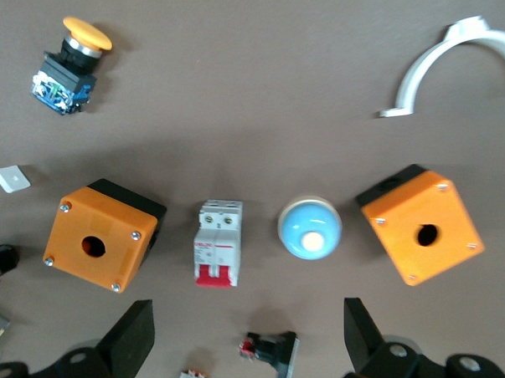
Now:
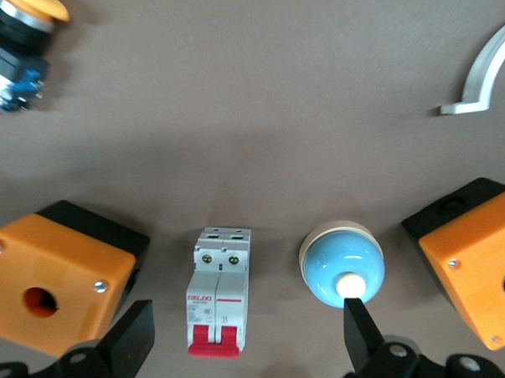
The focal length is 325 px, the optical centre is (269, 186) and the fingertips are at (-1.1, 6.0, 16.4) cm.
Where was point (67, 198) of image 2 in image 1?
[106, 177]
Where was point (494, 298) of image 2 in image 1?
[410, 247]
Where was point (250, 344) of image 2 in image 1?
[242, 290]
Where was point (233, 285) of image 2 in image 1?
[227, 236]
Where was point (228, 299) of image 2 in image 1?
[223, 245]
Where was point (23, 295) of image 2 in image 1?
[82, 241]
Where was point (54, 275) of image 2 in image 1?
[103, 227]
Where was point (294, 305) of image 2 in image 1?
[274, 261]
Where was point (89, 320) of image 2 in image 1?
[126, 261]
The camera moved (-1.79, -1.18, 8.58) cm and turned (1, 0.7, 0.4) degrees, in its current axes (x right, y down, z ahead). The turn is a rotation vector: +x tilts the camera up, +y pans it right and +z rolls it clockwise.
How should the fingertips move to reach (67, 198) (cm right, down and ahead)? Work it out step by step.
Same point in image 1: (106, 177)
Lens distortion: small
With the camera's turn undone = (106, 177) rotated by (-1, -0.7, -0.4) degrees = (101, 184)
Shift in x = 101 - 67 = 34 px
Pixels from centre = 101 - 269 = -168 px
Depth = (focal length * move right - pixels from centre * move ahead) / shift = (325 * (-1.79) - (-168) * 8.58) / 34 = (-581.75 - (-1441.44)) / 34 = 859.69 / 34 = 25.3 cm
Right of the camera: about -16.0 cm
Down from the camera: about 0.9 cm
Offset = (right, down, depth) - fingertips = (-16.0, 0.9, 25.3) - (-1.1, 6.0, 16.4) = (-14.9, -5.1, 8.9) cm
Would the fingertips close on that exact spot? no
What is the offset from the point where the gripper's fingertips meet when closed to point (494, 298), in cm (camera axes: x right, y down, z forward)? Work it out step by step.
Same point in image 1: (410, 247)
Lens distortion: small
With the camera's turn undone = (410, 247) rotated by (-1, -0.7, -0.4) degrees = (406, 252)
Shift in x = 406 - 494 = -88 px
Pixels from centre = 406 - 269 = 137 px
Depth = (focal length * move right - pixels from centre * move ahead) / shift = (325 * (-1.79) - 137 * 8.58) / (-88) = (-581.75 - 1175.46) / (-88) = -1757.21 / (-88) = 20.0 cm
Right of the camera: about 14.0 cm
Down from the camera: about 7.0 cm
Offset = (right, down, depth) - fingertips = (14.0, 7.0, 20.0) - (-1.1, 6.0, 16.4) = (15.1, 1.0, 3.6) cm
Would the fingertips close on that exact spot? no
